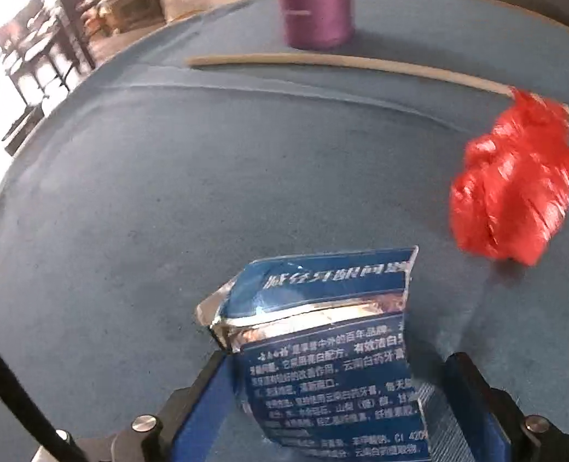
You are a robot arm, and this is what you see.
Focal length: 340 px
From the lens, the spot at pixel 160,454 is about 2.4 in away.
The range from the camera to the spot at pixel 261,90 is 8.8 in.
From where the picture was taken, the spot at pixel 202,338 is about 5.2 in away.
